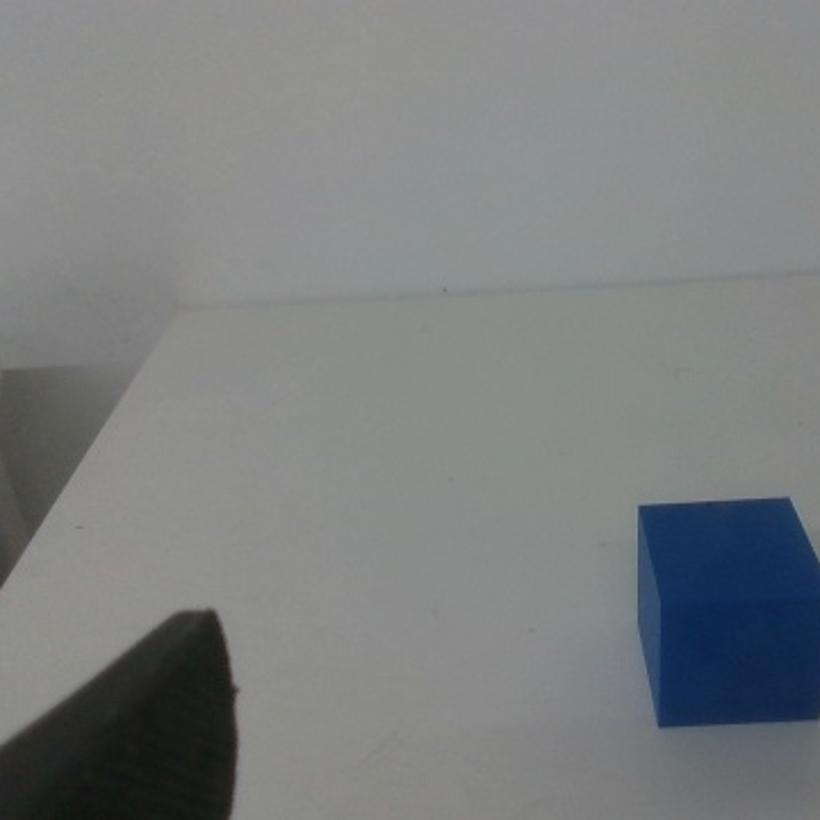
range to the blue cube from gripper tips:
0.186 m.
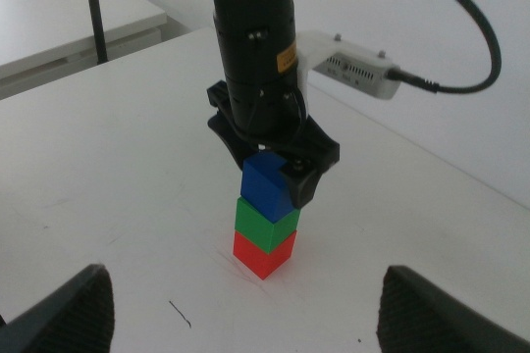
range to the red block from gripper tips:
0.385 m.
